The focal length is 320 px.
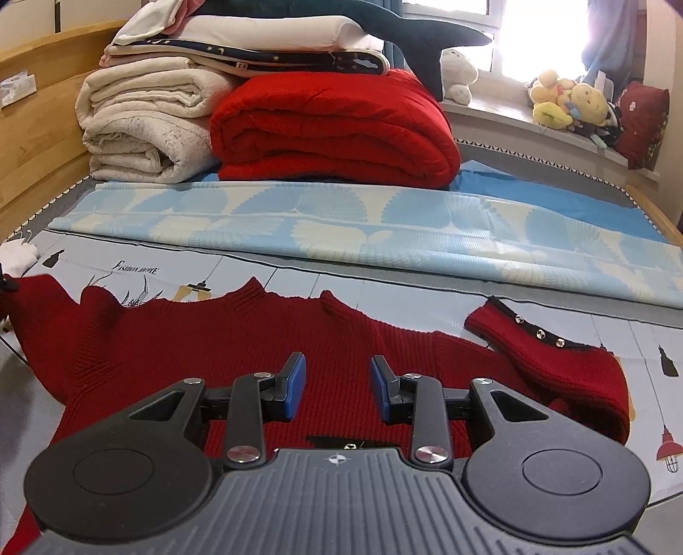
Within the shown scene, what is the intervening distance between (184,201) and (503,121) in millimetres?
1033

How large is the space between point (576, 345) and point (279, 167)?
66.9cm

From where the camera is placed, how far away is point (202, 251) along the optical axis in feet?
1.694

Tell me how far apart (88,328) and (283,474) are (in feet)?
1.414

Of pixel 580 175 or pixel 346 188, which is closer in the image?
pixel 346 188

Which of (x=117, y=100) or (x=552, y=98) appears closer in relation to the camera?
(x=117, y=100)

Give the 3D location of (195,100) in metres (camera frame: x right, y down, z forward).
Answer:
(-0.359, -0.469, 0.649)

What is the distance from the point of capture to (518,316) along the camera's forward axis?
1.234 ft

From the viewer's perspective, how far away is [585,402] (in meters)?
0.233

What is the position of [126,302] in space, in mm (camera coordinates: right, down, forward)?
(-328, 24, 419)

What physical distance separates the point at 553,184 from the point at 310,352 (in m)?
0.899

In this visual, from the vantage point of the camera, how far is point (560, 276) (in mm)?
441

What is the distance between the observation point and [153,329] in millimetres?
361

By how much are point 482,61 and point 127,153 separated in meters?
1.852

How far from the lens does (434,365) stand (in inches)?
12.90

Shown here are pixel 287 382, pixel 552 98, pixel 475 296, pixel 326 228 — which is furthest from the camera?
pixel 552 98

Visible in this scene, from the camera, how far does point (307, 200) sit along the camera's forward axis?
630 millimetres

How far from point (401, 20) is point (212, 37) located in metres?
0.482

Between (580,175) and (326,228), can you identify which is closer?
(326,228)

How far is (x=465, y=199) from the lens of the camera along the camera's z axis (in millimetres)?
617

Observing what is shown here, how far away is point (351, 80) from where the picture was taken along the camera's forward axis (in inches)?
22.74

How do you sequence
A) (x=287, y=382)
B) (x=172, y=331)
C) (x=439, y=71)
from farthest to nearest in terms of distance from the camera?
(x=439, y=71) → (x=172, y=331) → (x=287, y=382)

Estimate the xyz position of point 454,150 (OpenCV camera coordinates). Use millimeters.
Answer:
(248, -291, 605)
